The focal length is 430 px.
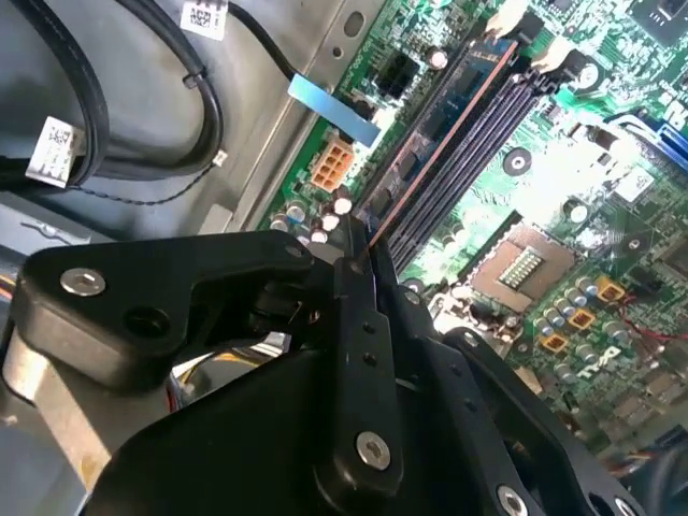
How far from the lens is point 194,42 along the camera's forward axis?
0.17 metres

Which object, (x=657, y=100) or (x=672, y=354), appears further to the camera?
(x=672, y=354)

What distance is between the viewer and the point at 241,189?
195 mm

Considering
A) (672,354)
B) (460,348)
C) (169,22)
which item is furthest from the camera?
(672,354)

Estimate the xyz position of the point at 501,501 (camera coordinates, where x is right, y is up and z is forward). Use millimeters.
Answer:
(23, -36, 62)

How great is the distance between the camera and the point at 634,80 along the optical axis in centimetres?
16.1

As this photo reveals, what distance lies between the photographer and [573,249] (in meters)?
0.20

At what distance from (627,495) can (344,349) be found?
61mm

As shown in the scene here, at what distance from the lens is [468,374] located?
0.298 ft

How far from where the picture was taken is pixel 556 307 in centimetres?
21.4

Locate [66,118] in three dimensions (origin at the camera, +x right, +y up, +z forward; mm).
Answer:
(-117, 59, 178)

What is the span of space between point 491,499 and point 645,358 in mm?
227

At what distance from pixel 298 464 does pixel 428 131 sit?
122mm

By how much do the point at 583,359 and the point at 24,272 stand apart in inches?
9.68

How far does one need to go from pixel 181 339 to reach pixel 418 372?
0.05 metres

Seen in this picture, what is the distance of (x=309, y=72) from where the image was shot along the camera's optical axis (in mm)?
168

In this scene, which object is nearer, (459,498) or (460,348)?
(459,498)

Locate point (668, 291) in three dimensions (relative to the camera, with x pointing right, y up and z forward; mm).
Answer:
(164, -17, 212)

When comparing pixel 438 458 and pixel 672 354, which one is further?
pixel 672 354

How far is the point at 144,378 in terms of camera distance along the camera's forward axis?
2.60 inches

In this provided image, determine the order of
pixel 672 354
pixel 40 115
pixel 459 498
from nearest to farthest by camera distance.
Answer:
pixel 459 498
pixel 40 115
pixel 672 354

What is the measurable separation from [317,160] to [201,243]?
0.09 m

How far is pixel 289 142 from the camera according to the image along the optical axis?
181mm
